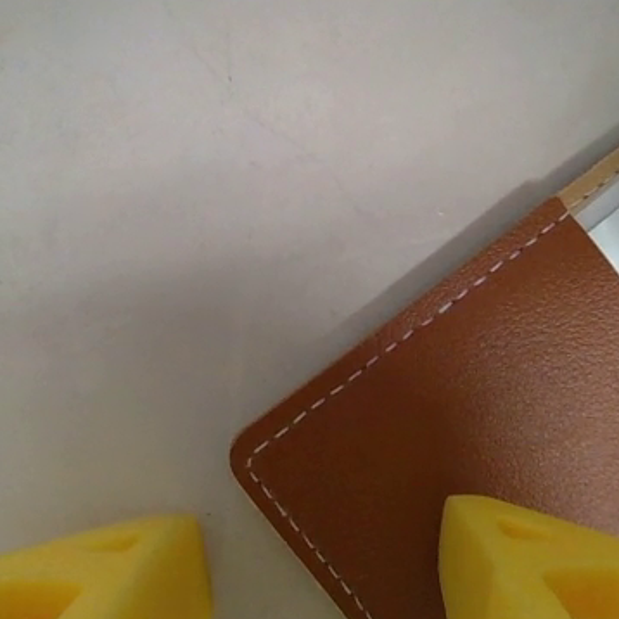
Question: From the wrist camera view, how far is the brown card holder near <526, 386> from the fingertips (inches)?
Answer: 1.4 inches

